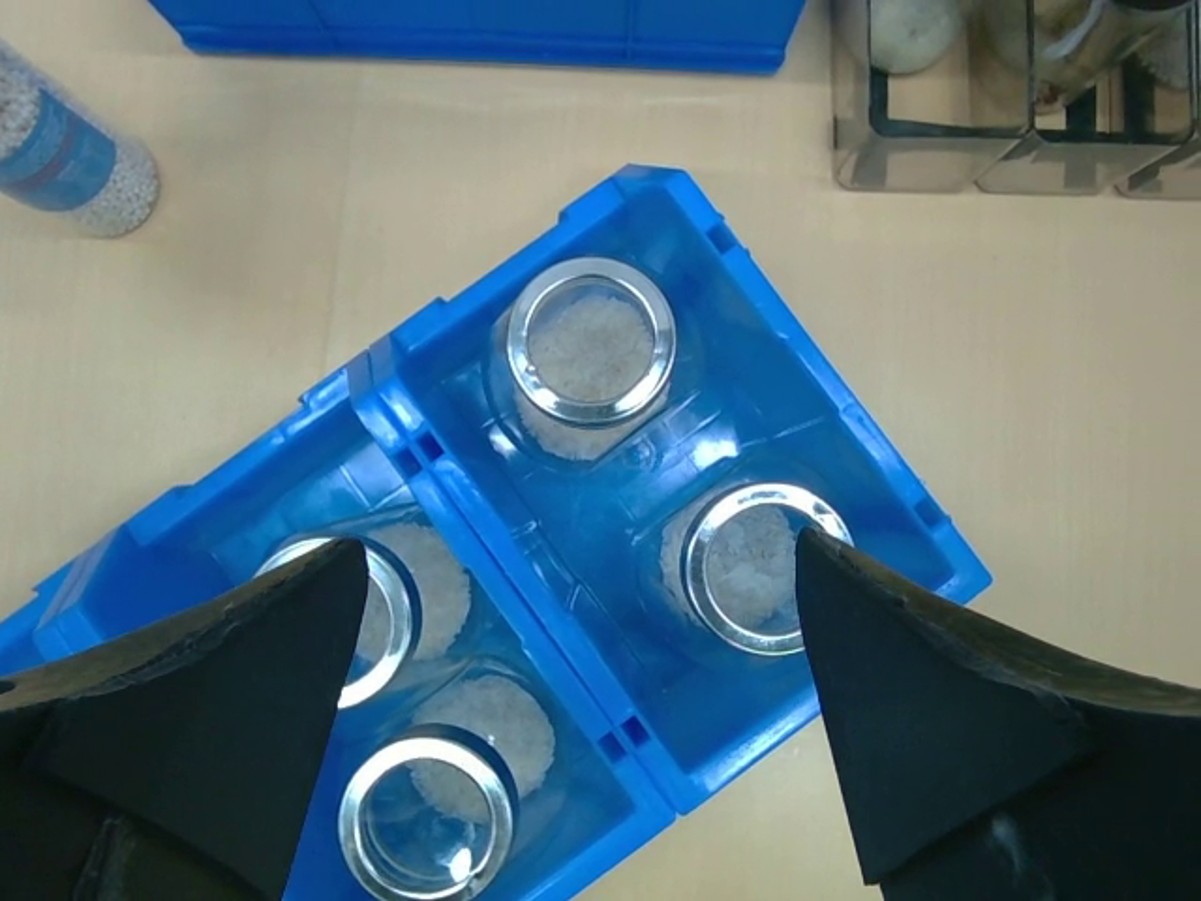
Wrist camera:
Quick one: depth of the blue three-part bin at pixel column 573, row 515?
(A) 0.796 meters
(B) 0.395 meters

B

Would you mind estimating how wide the jar at pixel column 586, row 338 is?
(A) 0.072 meters
(B) 0.038 meters
(C) 0.020 meters

A

